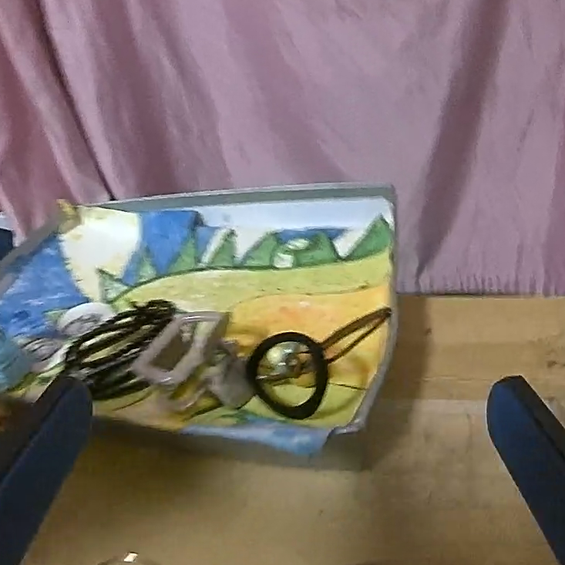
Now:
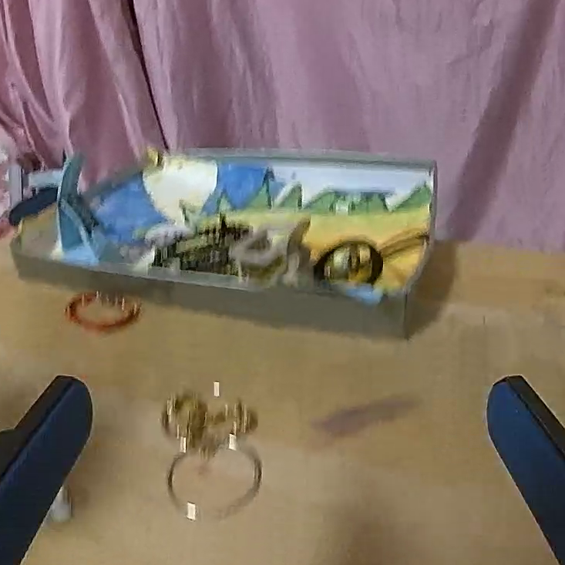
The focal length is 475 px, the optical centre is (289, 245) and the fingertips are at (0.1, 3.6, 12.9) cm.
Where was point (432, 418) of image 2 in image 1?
out of view
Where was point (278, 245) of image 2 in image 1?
[193, 353]
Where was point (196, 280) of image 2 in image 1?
[101, 409]
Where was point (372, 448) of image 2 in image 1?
out of view
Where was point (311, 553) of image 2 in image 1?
out of view
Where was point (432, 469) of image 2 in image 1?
out of view
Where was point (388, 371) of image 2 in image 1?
[346, 520]
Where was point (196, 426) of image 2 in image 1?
out of view
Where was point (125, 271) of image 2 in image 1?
[21, 397]
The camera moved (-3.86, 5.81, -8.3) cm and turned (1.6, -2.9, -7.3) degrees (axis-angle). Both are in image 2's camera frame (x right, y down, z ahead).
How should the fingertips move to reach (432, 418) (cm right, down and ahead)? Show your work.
Match in image 1: out of view, so can't triangulate
Estimated depth: about 22.6 cm
Right of the camera: about 7.4 cm
Down from the camera: about 9.0 cm
From the fingertips = (right, down, depth) - fingertips = (7.4, 9.0, 22.6) - (0.1, 3.6, 12.9) = (7.3, 5.4, 9.7) cm
Between the fingers? no
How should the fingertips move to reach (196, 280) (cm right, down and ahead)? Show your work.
Match in image 1: (101, 409)
Lens distortion: too large to triangulate
Estimated depth: about 30.6 cm
Right of the camera = (x - centre x) * depth / focal length = (196 - 289) * 30.6 / 475 = -6.0 cm
Down from the camera = (y - centre y) * depth / focal length = (280 - 245) * 30.6 / 475 = 2.3 cm
From the fingertips = (right, down, depth) - fingertips = (-6.0, 2.3, 30.6) - (0.1, 3.6, 12.9) = (-6.1, -1.3, 17.7) cm
Between the fingers? no
